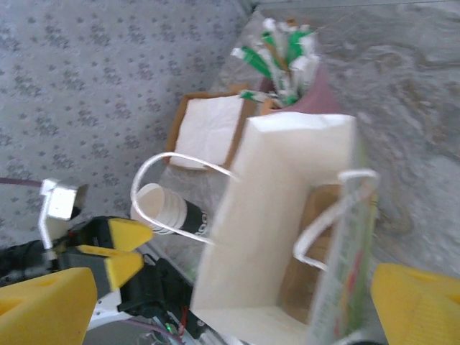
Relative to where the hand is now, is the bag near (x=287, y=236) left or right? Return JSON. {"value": "right"}
